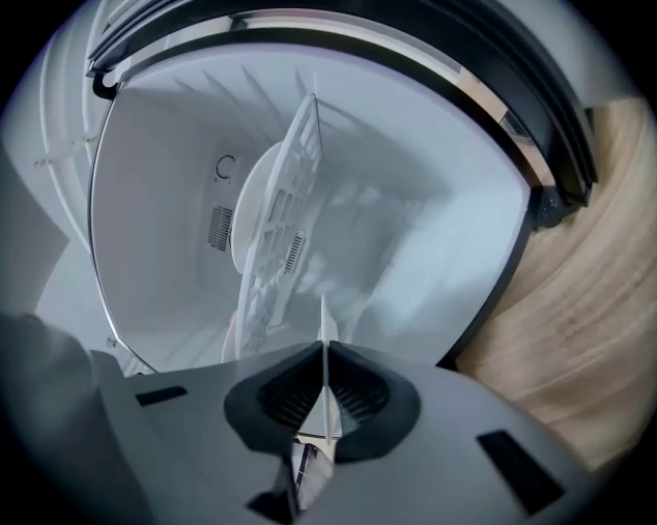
[request] How far away from the viewer does point (273, 206) sit? Round it.
[reply] 0.12 m
[request] Tell me whether point (440, 181) is closer to the camera than point (436, 147). (yes/no)
[reply] no
[request] Which is further off, point (386, 278) or point (274, 207)?
[reply] point (386, 278)
